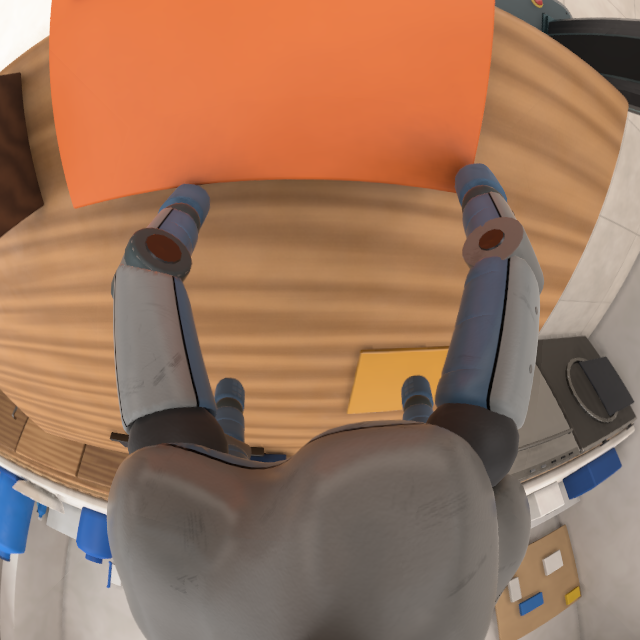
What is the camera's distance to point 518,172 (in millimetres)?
155

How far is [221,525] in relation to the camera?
32 millimetres

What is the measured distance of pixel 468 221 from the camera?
8.5cm

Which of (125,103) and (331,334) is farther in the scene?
(331,334)

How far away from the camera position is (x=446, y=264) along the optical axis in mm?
210

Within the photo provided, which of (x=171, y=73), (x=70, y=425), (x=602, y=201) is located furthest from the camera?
(x=70, y=425)

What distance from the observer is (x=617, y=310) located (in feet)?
4.364

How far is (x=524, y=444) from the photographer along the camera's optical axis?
1.016 metres

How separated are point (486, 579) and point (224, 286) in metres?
0.223

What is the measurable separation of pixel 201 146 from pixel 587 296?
2252 millimetres

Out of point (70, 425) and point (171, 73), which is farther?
point (70, 425)

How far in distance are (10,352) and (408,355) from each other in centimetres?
57.4

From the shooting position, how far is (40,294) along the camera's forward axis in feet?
0.639

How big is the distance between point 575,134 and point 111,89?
1.007ft

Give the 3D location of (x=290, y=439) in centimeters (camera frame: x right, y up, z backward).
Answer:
(-4.5, -18.2, -40.6)

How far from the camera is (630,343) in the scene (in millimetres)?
1194

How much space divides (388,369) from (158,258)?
25.7cm

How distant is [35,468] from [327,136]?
183.3 centimetres

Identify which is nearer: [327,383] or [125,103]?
[125,103]

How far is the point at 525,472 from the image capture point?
0.911 m

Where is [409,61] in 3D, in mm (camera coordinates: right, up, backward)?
(38, 111, -81)

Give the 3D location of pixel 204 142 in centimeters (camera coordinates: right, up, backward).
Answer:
(-5.2, 7.9, -10.2)

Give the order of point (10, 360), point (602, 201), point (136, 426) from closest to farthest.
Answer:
point (136, 426)
point (602, 201)
point (10, 360)
